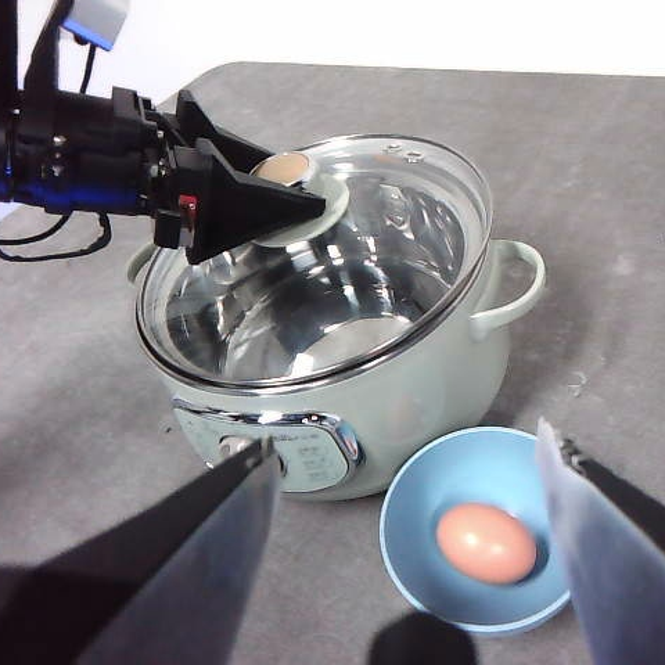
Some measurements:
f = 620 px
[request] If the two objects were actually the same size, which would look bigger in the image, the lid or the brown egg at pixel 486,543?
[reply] the brown egg
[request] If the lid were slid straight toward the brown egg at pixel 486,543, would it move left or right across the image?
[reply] right
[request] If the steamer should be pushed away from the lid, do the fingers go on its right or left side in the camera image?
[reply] left
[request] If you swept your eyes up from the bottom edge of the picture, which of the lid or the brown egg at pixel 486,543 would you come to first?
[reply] the brown egg
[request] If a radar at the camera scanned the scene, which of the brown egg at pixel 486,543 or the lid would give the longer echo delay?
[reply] the lid
